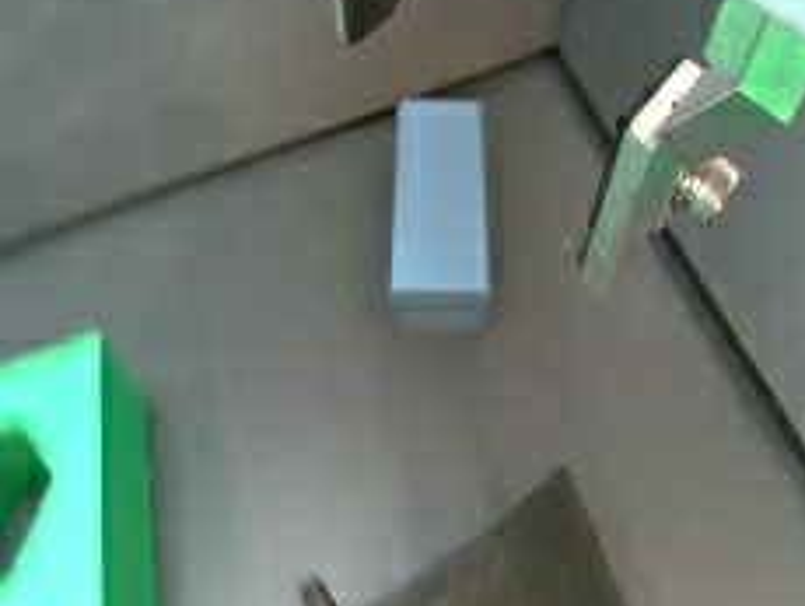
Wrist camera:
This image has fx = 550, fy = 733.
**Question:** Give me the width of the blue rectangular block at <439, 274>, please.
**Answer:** 48mm

